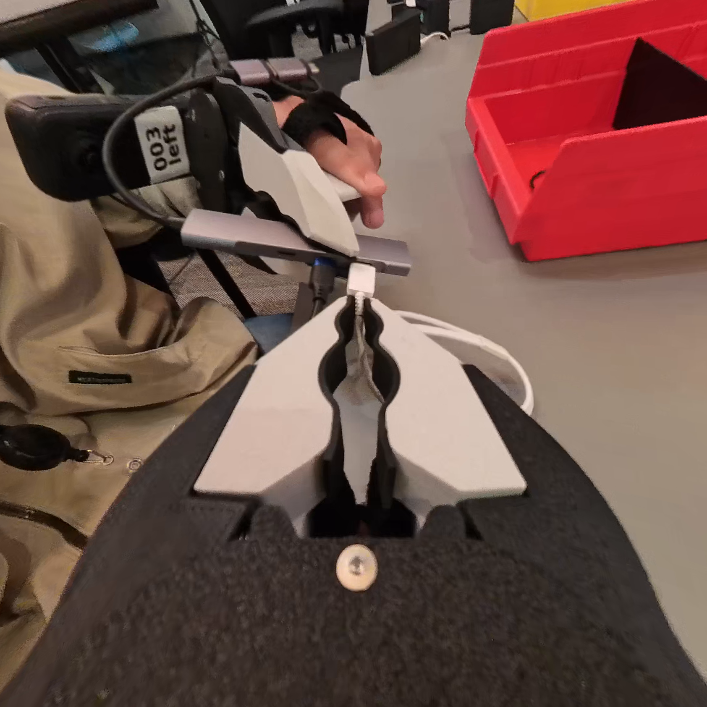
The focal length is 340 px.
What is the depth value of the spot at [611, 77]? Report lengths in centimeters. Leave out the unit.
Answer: 30.4
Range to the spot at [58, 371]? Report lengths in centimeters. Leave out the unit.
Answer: 23.7
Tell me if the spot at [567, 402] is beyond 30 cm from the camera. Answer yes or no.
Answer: no
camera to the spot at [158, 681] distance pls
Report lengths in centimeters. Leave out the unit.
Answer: 4.3
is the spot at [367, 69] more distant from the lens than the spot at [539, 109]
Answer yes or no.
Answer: yes
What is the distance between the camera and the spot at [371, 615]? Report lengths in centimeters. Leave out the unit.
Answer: 4.7
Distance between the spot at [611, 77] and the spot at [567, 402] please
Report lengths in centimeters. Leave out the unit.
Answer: 33.7
